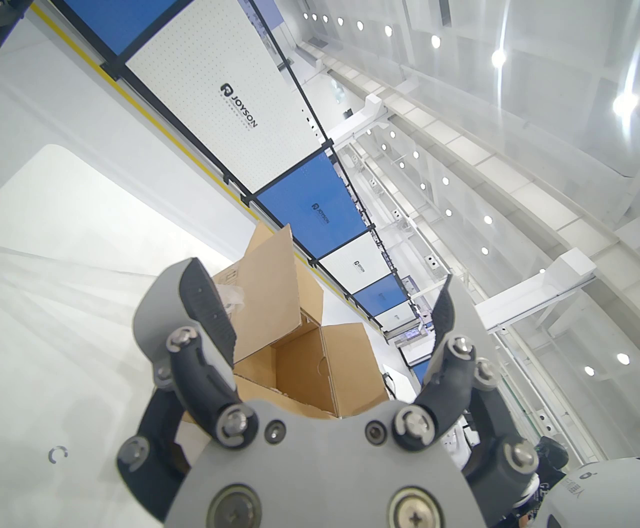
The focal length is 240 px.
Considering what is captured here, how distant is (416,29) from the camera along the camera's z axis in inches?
299.76

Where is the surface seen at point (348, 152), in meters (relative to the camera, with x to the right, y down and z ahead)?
(1.039, -5.174, 10.914)

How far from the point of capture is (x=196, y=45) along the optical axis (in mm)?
1662

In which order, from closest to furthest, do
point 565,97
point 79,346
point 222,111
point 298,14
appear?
point 79,346
point 222,111
point 565,97
point 298,14

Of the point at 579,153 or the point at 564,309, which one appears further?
the point at 564,309

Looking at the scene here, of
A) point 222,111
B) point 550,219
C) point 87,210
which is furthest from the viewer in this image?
point 550,219

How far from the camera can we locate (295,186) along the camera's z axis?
9.065 ft

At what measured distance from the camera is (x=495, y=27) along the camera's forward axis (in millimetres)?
5570

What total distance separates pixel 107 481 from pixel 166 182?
1803mm

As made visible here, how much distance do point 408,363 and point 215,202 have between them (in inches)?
297.58

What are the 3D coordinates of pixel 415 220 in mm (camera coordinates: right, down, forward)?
(3986, -1946, 10597)

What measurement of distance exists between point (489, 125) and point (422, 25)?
159.12 inches

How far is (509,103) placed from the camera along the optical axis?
21.991ft

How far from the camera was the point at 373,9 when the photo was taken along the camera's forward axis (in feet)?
26.784

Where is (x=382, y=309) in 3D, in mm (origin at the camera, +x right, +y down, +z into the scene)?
(1373, 1098, 5779)

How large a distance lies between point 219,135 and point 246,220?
0.819m

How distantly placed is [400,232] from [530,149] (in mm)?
4926

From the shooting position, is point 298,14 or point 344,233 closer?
point 344,233

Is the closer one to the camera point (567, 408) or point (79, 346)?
point (79, 346)

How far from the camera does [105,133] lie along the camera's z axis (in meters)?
1.307

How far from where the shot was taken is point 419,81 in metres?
9.022

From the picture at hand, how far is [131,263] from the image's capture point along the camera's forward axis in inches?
16.67

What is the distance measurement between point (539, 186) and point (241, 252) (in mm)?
9480
